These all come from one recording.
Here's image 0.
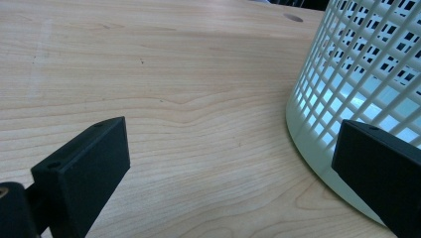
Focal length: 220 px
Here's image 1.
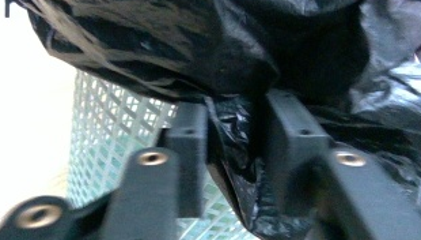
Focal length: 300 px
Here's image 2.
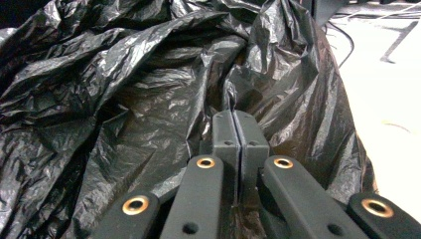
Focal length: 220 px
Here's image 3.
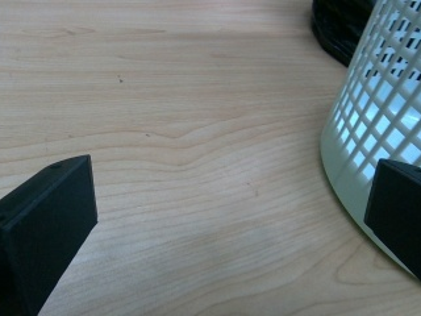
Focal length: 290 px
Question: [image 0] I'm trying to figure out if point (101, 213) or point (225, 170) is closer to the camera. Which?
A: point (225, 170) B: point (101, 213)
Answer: B

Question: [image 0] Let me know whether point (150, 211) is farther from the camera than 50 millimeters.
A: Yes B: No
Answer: A

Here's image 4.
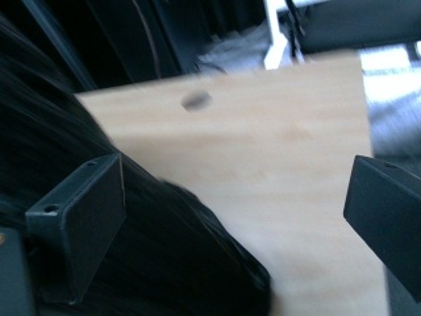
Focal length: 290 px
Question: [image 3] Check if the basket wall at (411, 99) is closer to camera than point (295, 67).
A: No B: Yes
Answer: B

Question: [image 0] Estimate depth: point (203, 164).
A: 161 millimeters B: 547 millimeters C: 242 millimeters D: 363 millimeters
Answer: A

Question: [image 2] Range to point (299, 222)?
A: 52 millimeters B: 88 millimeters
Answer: A

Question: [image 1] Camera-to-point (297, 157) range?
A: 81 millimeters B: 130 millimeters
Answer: A

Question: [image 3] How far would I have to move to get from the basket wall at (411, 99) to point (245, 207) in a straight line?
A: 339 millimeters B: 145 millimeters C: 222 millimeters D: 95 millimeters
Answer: D

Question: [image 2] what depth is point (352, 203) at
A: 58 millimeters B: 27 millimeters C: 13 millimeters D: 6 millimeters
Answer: A

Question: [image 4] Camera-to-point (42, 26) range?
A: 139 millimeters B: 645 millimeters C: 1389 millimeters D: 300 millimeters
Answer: C

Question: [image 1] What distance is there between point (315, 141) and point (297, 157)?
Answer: 6 millimeters

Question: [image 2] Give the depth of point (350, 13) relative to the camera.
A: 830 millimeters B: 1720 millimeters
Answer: B

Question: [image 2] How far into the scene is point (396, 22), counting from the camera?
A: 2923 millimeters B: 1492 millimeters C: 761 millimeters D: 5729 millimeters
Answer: B

